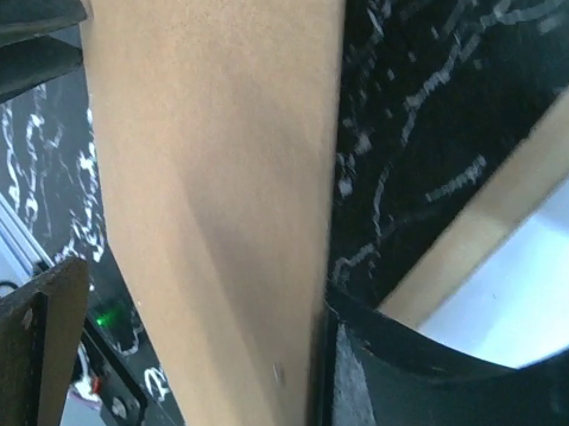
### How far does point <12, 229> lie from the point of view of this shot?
Measured from the camera, point <12, 229> is 0.548 m away.

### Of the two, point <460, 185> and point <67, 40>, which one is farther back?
Between point <460, 185> and point <67, 40>, the one lying at greater depth is point <67, 40>.

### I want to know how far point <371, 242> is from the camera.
The range from the camera to point <371, 242> is 0.234 m.

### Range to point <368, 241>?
From the lens, point <368, 241> is about 0.234 m away.

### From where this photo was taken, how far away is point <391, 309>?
Point <391, 309> is at a depth of 0.213 m.

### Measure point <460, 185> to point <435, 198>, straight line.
Between point <460, 185> and point <435, 198>, the distance is 0.011 m.

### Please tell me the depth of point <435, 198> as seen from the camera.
The distance from the camera to point <435, 198> comes out to 0.208 m.

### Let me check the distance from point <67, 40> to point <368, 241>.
The distance of point <67, 40> from point <368, 241> is about 0.253 m.

